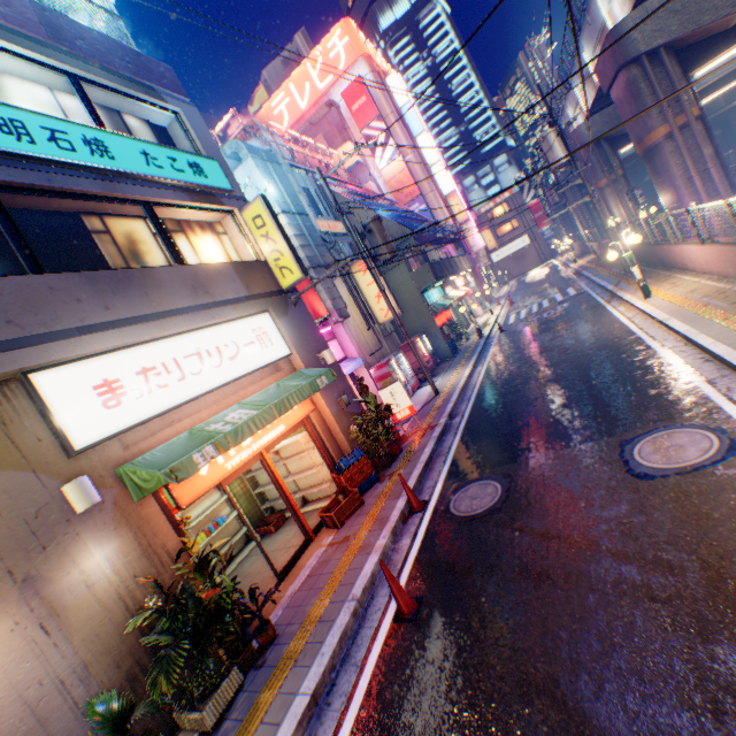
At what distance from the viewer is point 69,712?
14.3 ft

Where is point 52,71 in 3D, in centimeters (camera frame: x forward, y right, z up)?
(761, -653, 612)

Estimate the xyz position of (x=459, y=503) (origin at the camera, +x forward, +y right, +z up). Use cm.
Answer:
(715, 178, -262)

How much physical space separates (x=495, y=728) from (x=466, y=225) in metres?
42.8

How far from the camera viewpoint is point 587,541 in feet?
15.7

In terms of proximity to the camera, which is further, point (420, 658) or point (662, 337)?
point (662, 337)

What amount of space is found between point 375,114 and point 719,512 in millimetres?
44270

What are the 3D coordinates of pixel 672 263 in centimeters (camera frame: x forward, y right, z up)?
(1400, 1157, 396)

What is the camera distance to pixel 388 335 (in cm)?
1914

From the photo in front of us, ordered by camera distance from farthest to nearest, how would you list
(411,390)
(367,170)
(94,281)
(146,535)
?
1. (367,170)
2. (411,390)
3. (94,281)
4. (146,535)

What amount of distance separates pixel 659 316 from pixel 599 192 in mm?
23193

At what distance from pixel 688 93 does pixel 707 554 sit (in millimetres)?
18436

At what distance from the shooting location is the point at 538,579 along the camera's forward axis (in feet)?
15.2

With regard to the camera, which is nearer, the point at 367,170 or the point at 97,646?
the point at 97,646

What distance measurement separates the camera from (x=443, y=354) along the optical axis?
21.8m

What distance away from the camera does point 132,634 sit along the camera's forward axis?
5.10 m

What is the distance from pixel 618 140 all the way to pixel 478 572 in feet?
109

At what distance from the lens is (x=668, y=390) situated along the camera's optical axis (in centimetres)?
707

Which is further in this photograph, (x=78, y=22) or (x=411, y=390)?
(x=411, y=390)

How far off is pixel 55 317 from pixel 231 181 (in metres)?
6.96

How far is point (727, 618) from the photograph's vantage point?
3.26 metres

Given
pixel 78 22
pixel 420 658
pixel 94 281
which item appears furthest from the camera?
pixel 78 22

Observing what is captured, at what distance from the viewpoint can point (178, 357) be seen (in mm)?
7188
